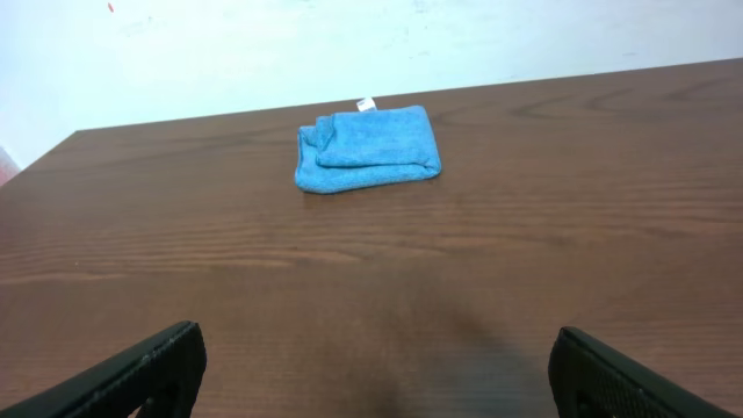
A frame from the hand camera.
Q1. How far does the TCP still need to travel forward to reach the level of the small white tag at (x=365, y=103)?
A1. 43.8 centimetres along the approach axis.

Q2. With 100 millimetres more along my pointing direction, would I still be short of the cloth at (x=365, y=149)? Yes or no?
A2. yes

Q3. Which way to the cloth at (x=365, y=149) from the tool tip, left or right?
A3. Left, as far as I can tell.

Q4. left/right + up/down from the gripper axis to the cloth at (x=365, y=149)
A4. It's 1.1 centimetres to the left and 5.3 centimetres down.

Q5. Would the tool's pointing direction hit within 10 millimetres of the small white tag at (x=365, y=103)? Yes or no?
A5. no

